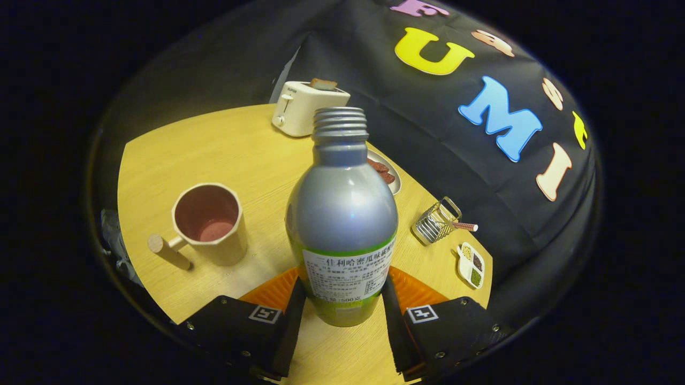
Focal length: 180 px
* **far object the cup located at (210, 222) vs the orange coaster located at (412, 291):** the cup
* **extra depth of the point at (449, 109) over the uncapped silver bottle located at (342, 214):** 16.3 inches
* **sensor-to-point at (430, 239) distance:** 14.4 inches
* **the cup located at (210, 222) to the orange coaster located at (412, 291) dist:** 11.0 inches
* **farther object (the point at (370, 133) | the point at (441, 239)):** the point at (370, 133)
